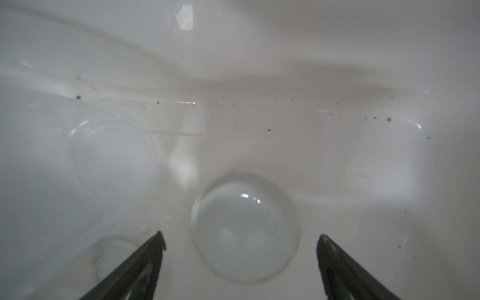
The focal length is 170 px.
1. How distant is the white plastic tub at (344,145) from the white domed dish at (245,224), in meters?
Around 0.088 meters, point to point.
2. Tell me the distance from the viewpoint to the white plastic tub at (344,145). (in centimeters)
I'd estimate 11.7 centimeters.
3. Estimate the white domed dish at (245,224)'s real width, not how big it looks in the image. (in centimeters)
Around 8.3 centimeters, I'd say.
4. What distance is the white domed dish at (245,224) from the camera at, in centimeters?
Approximately 12.5 centimeters.
